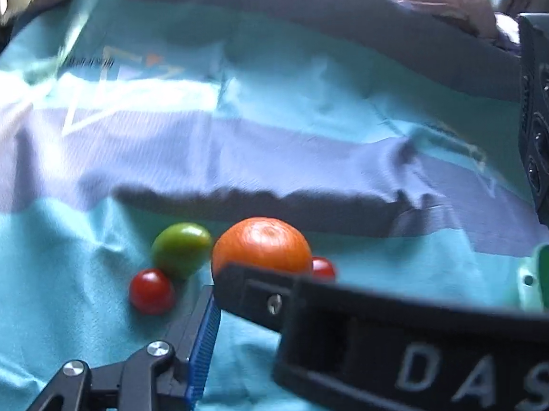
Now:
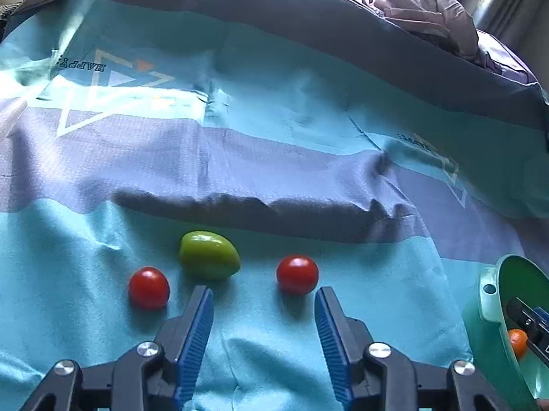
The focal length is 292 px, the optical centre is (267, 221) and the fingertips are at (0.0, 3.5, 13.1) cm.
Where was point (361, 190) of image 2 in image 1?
[385, 179]
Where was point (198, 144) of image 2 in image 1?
[209, 135]
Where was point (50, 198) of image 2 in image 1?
[51, 197]
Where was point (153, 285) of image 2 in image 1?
[154, 288]
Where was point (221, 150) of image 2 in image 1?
[234, 141]
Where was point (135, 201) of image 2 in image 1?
[138, 197]
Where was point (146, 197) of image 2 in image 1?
[149, 193]
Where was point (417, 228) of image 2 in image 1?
[446, 219]
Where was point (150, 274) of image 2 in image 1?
[151, 276]
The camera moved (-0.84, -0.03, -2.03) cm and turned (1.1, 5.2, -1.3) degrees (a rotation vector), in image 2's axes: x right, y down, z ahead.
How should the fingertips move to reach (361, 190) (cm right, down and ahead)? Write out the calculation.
Same point in image 1: (385, 179)
Lens distortion: small
With the camera's turn undone = (385, 179) rotated by (-1.1, -5.2, 1.3) degrees = (356, 188)
Shift in x = 356 - 361 = -5 px, too small to triangulate
Depth: about 28.6 cm
Right of the camera: about 9.6 cm
Down from the camera: about -3.2 cm
Offset = (right, down, depth) - fingertips = (9.6, -3.2, 28.6) - (0.0, 3.5, 13.1) = (9.6, -6.7, 15.5) cm
Between the fingers? no
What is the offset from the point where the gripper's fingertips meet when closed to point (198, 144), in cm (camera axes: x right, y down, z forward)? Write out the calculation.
Same point in image 1: (209, 135)
Lens distortion: small
With the camera's turn undone = (209, 135) rotated by (-1.1, -5.2, 1.3) degrees = (183, 138)
Shift in x = 183 - 198 = -15 px
Pixels from centre = 183 - 267 = -84 px
Depth = (focal length * move right - pixels from centre * move ahead) / shift = (292 * (-0.84) - (-84) * (-2.03)) / (-15) = (-245.28 - 170.52) / (-15) = -415.8 / (-15) = 27.7 cm
Right of the camera: about -6.8 cm
Down from the camera: about -7.7 cm
Offset = (right, down, depth) - fingertips = (-6.8, -7.7, 27.7) - (0.0, 3.5, 13.1) = (-6.8, -11.2, 14.6) cm
Between the fingers? no
